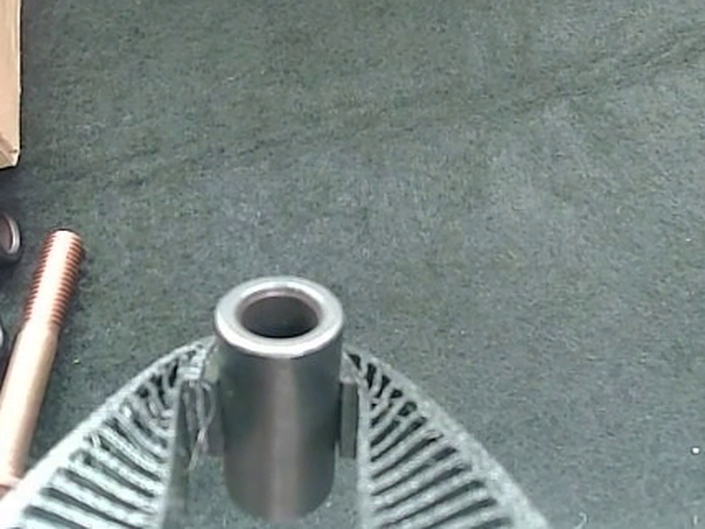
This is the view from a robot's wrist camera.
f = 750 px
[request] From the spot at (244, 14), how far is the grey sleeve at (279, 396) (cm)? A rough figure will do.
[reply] 17
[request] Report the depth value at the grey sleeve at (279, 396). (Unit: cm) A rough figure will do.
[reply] 11
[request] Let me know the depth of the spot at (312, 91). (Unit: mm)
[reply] 224
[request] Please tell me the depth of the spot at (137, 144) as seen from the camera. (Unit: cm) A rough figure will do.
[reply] 22
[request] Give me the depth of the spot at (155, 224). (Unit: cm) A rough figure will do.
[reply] 21
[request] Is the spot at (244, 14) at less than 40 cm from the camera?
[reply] yep
